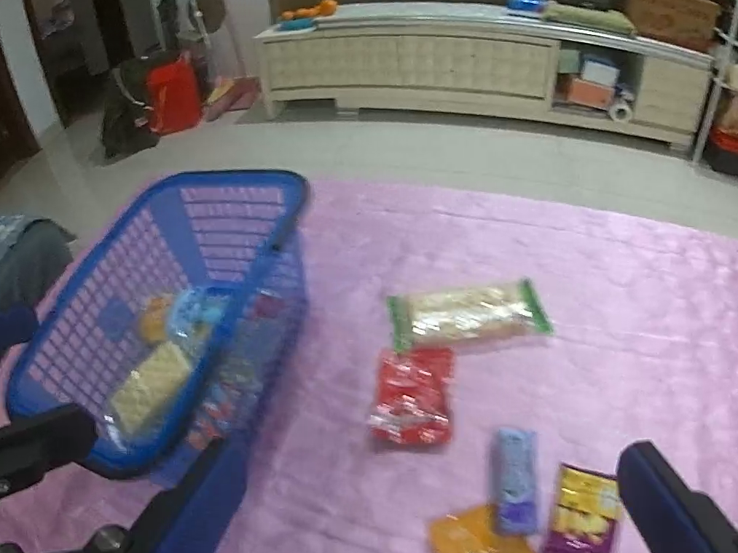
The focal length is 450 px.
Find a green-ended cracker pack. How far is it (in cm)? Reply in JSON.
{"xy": [470, 316], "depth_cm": 37.6}
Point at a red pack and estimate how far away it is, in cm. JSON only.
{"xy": [413, 394], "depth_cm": 33.2}
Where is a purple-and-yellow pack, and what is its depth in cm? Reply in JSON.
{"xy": [583, 514], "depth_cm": 26.7}
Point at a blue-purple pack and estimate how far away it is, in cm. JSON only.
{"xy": [516, 479], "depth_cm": 27.5}
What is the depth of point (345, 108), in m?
1.529
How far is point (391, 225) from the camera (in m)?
0.471
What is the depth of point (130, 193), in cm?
131.2
